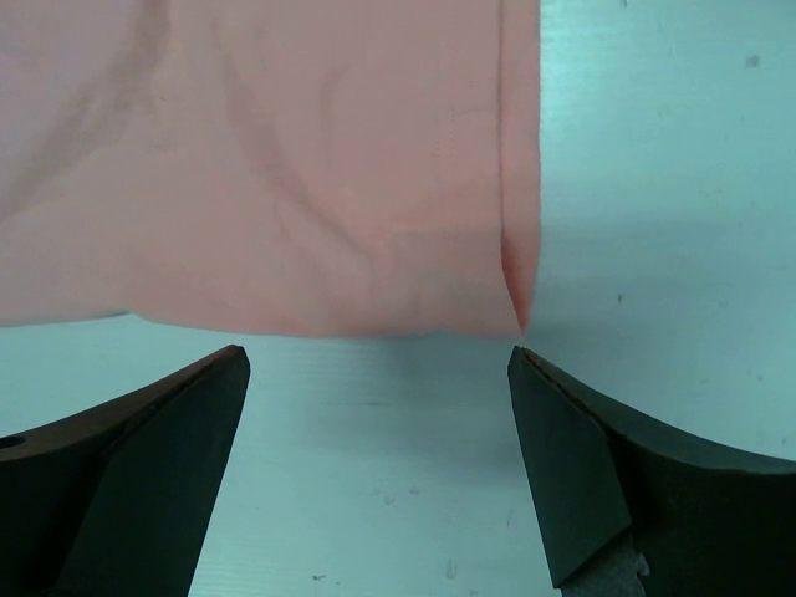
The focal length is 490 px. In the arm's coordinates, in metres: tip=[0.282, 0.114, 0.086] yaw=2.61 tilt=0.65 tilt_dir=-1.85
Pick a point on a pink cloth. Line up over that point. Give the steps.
Pink cloth: pixel (261, 167)
Where the gripper would land: (416, 299)
Offset right in the image ≈ -0.072 m
Offset up in the image ≈ 0.059 m
Image right, in the arm's axes = (cos(yaw), sin(yaw)) = (cos(2.61), sin(2.61)) = (-0.862, 0.507)
Image up, in the arm's axes = (-sin(yaw), cos(yaw)) = (-0.507, -0.862)
Move = offset right × image right + offset up × image up = -0.072 × (-0.862, 0.507) + 0.059 × (-0.507, -0.862) = (0.032, -0.087) m
New position = tip + move = (0.282, 0.114) + (0.032, -0.087) = (0.314, 0.027) m
Distance to move = √(0.032² + (-0.087)²) = 0.093 m
Lined up before the move (within 0.02 m)? 0.093 ≥ 0.02, so no
